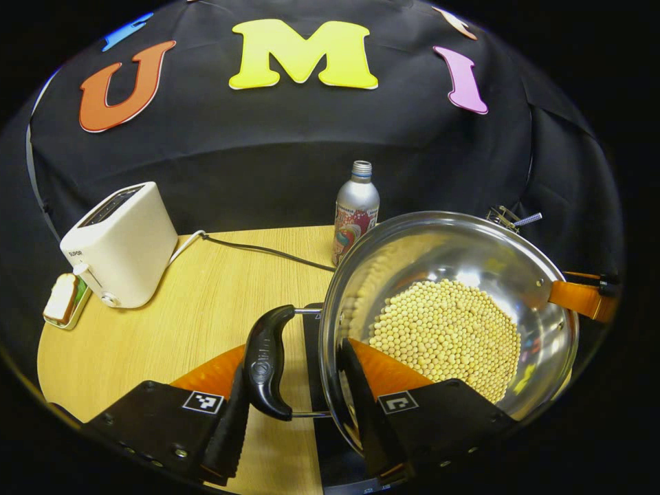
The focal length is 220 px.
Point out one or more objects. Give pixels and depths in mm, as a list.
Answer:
- metal bottle (355, 210): 270 mm
- wooden bench (199, 309): 258 mm
- white toaster (119, 244): 199 mm
- steel pot (453, 275): 218 mm

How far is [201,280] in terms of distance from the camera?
0.993 feet

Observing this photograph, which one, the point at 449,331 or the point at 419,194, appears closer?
the point at 449,331

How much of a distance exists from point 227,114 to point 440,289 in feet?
1.720

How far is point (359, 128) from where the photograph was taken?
430 millimetres

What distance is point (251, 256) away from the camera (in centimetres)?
35.6

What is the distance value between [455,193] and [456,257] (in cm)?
43.4

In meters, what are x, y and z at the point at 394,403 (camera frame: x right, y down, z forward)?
(0.028, 0.069, 0.063)

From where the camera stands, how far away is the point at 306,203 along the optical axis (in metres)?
0.512

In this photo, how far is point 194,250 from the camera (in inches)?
14.19

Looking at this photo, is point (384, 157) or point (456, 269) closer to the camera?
point (456, 269)

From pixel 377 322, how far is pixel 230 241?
31.4 centimetres

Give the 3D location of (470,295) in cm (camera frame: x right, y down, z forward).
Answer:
(15.8, 5.8, 20.3)

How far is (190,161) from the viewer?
1.280ft

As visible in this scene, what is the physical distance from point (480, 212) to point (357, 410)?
72.7 cm

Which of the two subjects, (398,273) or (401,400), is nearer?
(401,400)

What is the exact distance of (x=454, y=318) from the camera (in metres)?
0.183

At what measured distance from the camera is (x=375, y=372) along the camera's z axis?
9.5 centimetres
